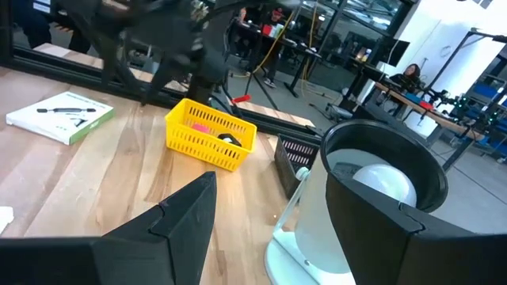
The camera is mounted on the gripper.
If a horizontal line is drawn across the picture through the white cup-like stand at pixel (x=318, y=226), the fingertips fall above it.
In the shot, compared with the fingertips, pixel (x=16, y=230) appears lower.
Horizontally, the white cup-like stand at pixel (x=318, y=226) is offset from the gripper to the right.
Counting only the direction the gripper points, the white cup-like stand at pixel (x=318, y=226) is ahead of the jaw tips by 108 mm.
